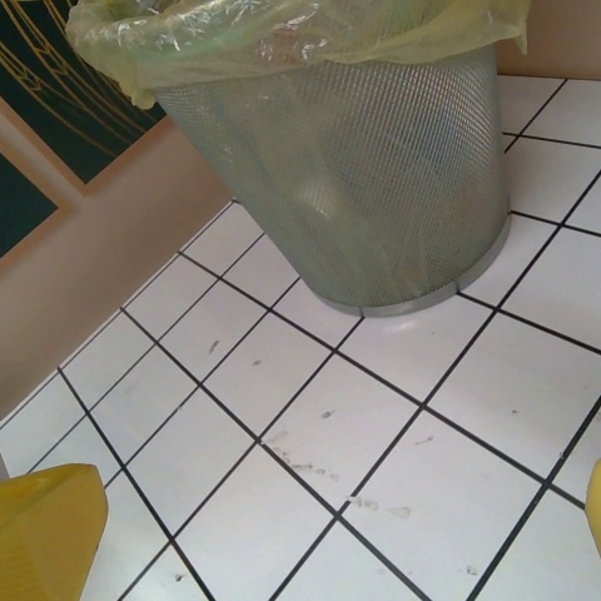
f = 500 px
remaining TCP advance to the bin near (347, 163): 247 mm
